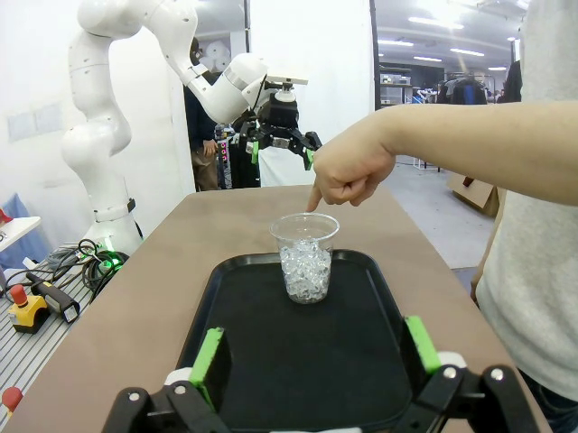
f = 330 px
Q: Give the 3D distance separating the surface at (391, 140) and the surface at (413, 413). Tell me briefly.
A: I'd say 0.27 meters.
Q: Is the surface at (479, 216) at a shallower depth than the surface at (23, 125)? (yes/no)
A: No.
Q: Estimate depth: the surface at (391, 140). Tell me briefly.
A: 0.30 meters.
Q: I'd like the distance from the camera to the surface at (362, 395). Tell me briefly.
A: That's 0.28 meters.
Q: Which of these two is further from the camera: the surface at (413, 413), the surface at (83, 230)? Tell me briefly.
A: The surface at (83, 230) is the farther one.
